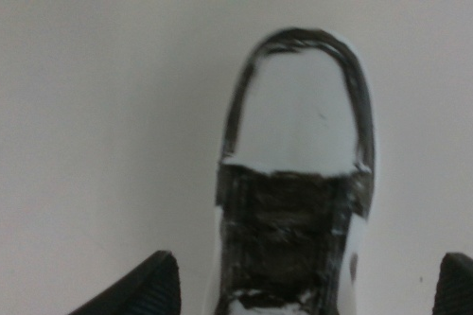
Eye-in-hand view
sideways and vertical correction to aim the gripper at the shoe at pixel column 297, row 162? 0.2 centimeters to the left, 3.2 centimeters up
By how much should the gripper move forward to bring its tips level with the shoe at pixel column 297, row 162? about 1.5 centimeters
